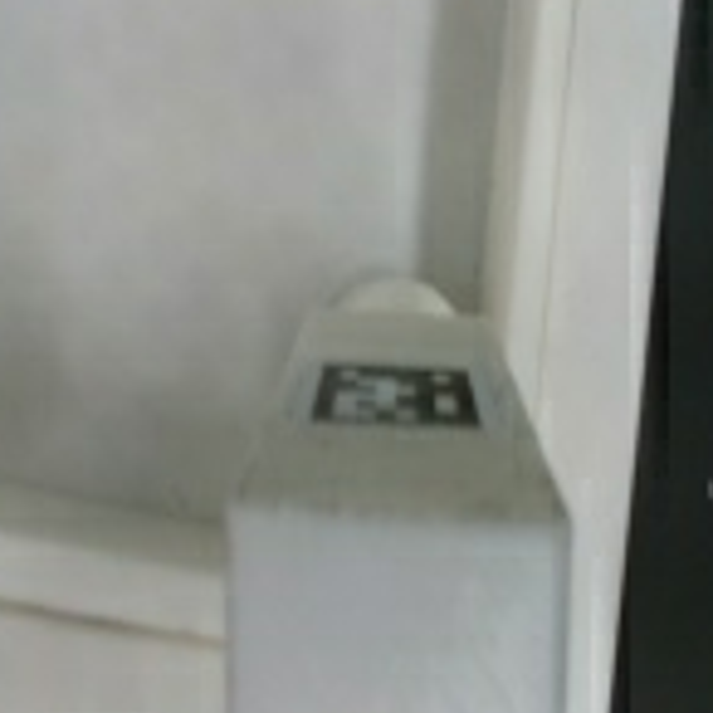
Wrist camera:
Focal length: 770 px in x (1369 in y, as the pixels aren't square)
Say which is nearer to the lens: the surface at (192,515) or the leg at (412,612).

leg at (412,612)

How far is the surface at (368,95) away from the surface at (339,578) (cm)? Roughly is fine. Digits only.

11

Depth reading at the surface at (334,446) (cm)? Roughly is fine. Digits only.

8

Straight-line distance, the surface at (334,446) to the surface at (65,354) (cm)? Roughly is fine. Digits only.

10

Determine whether the surface at (339,578) is located at a distance greater than 17 centimetres from the camera. Reply YES or NO.

NO

